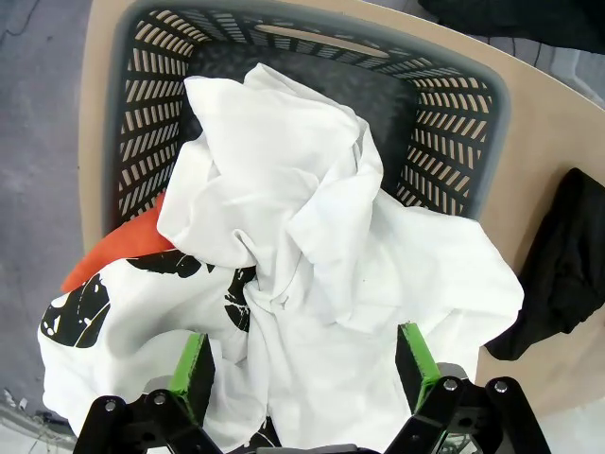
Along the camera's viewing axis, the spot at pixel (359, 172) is one hundred sixty-five millimetres out.
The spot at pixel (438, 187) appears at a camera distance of two hundred thirty-three millimetres.
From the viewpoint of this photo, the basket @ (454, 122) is two hundred seventeen millimetres away.
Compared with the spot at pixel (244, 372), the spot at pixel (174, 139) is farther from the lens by one hundred seven millimetres.
